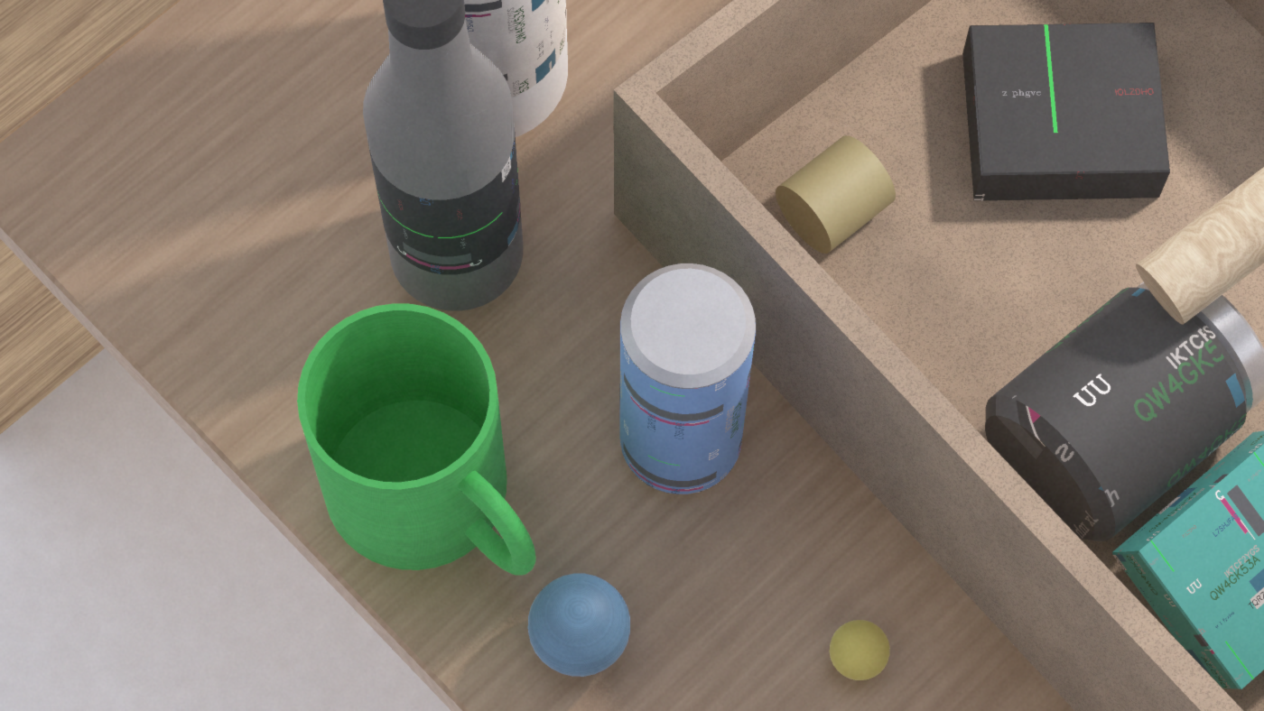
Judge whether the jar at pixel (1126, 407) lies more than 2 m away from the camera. No.
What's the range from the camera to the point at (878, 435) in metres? 1.114 m.
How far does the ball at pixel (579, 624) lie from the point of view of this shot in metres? 1.103 m.
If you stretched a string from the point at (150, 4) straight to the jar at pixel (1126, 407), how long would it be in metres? 0.858 m.
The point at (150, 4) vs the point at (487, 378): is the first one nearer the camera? No.
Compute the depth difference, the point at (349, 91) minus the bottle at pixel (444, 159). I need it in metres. 0.175 m.
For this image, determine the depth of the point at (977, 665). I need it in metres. 1.141 m.
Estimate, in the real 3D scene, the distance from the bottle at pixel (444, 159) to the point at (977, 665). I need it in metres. 0.312 m.
